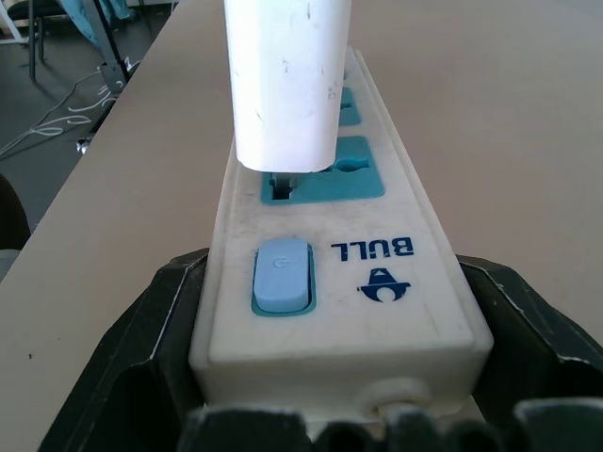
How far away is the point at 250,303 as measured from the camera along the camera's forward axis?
7.3cm

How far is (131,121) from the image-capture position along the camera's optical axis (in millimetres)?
242

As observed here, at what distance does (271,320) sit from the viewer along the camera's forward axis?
7.0cm

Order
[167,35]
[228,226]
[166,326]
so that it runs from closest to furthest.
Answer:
[166,326]
[228,226]
[167,35]

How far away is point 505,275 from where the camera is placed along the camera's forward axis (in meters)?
0.073

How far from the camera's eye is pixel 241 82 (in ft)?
0.236

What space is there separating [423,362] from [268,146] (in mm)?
53

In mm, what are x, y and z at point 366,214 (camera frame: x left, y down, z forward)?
(-17, -3, 90)

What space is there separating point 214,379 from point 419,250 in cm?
4.9

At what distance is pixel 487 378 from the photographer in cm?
6.9

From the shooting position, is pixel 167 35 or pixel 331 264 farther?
pixel 167 35

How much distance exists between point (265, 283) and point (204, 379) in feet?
0.066

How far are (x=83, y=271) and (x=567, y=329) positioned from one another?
155 mm

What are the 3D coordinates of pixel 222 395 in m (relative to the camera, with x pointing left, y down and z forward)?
(0.014, 0.031, 0.069)

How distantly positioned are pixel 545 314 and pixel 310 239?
0.047 m

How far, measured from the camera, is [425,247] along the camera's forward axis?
0.264 feet

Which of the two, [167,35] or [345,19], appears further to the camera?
[167,35]

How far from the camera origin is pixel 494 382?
67mm

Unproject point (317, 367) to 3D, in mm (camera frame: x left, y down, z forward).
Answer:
(-4, 25, 66)

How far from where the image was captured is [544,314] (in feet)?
0.207

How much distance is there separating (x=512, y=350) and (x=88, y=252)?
0.154 metres

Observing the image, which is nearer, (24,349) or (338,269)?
(338,269)

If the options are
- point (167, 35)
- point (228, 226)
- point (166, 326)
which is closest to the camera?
point (166, 326)
